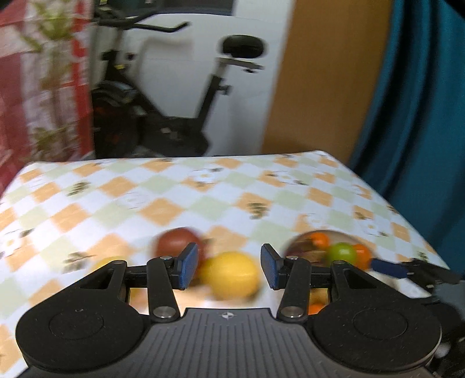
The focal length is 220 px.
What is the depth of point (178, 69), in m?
1.02
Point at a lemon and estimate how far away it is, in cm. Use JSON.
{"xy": [231, 274], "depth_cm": 19.5}
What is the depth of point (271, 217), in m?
0.33
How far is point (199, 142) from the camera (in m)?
1.00
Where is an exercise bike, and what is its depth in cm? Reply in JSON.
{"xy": [130, 126], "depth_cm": 96.1}
